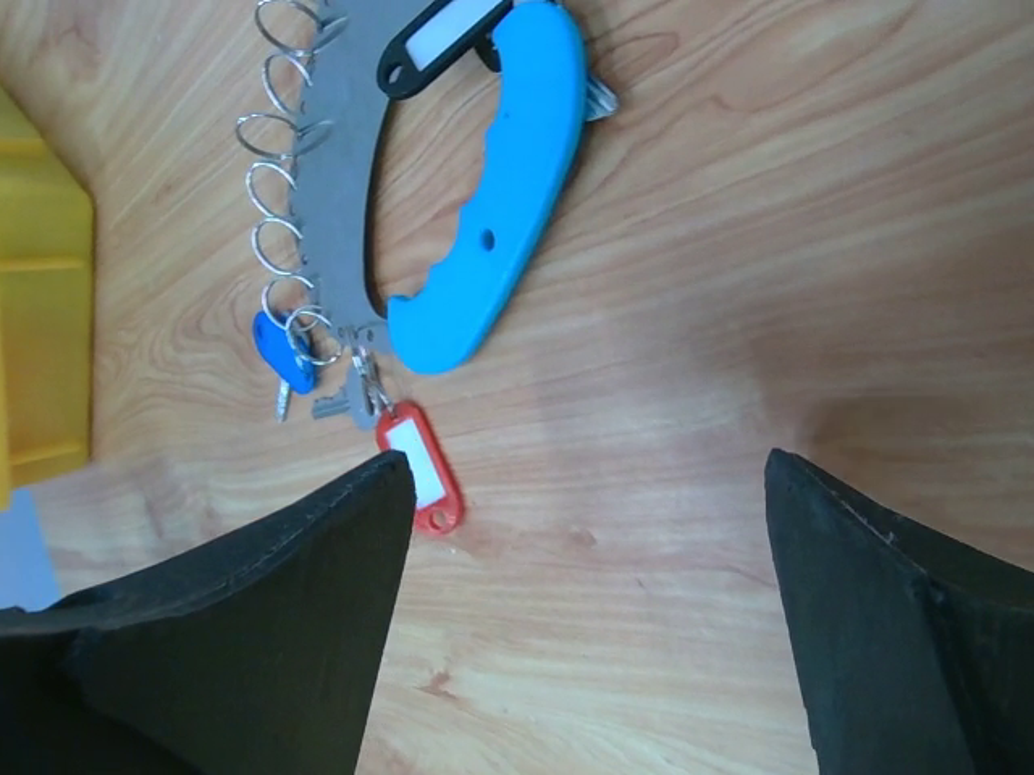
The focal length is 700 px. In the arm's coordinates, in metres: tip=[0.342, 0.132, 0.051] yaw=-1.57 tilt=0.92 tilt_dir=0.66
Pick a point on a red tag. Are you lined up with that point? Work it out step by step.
Red tag: pixel (404, 435)
Where the gripper would land if lowered vertically: (662, 430)
Offset right in the picture ≈ -0.103 m
Offset up in the picture ≈ -0.017 m
Picture right, in the arm's axes = (cos(yaw), sin(yaw)) = (cos(-1.57), sin(-1.57)) = (0.001, -1.000)
Picture up, in the arm's axes = (-sin(yaw), cos(yaw)) = (1.000, 0.001)
Move = offset right * picture right + offset up * picture up = -0.103 * (0.001, -1.000) + (-0.017) * (1.000, 0.001) = (-0.017, 0.103) m
Goal = tip + move = (0.342, 0.132) + (-0.017, 0.103) = (0.325, 0.235) m
Distance to move = sqrt((-0.017)^2 + 0.103^2) = 0.104 m
Lined up (within 0.02 m)? 0.104 >= 0.02, so no
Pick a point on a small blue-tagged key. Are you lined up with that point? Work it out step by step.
Small blue-tagged key: pixel (291, 364)
Where the gripper would land if lowered vertically: (662, 430)
Offset right in the picture ≈ -0.174 m
Offset up in the picture ≈ 0.001 m
Picture right, in the arm's axes = (cos(yaw), sin(yaw)) = (cos(-1.57), sin(-1.57)) = (0.001, -1.000)
Picture up, in the arm's axes = (-sin(yaw), cos(yaw)) = (1.000, 0.001)
Move = offset right * picture right + offset up * picture up = -0.174 * (0.001, -1.000) + 0.001 * (1.000, 0.001) = (0.001, 0.174) m
Goal = tip + move = (0.342, 0.132) + (0.001, 0.174) = (0.343, 0.306) m
Distance to move = sqrt(0.001^2 + 0.174^2) = 0.174 m
Lined up (within 0.02 m)? 0.174 >= 0.02, so no
